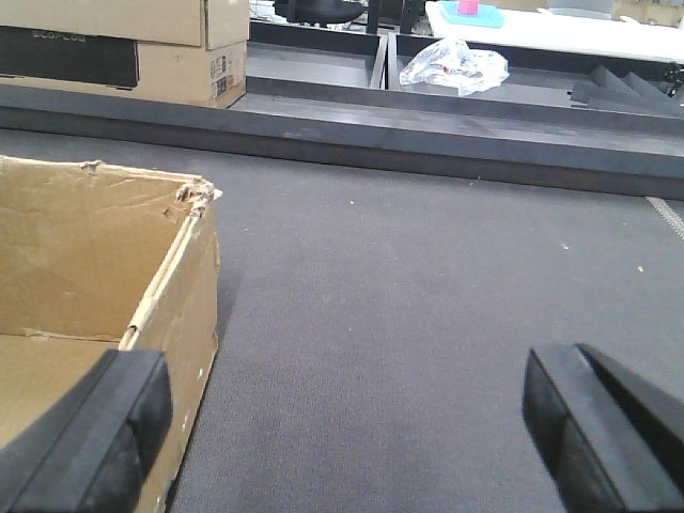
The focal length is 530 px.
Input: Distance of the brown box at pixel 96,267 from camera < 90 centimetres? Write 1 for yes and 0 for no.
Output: 1
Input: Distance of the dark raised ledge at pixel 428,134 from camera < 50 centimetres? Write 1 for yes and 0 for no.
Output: 0
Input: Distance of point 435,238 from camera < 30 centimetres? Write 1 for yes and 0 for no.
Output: 0
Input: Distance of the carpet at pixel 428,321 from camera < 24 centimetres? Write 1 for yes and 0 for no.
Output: 0
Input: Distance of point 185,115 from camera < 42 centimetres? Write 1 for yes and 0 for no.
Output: 0
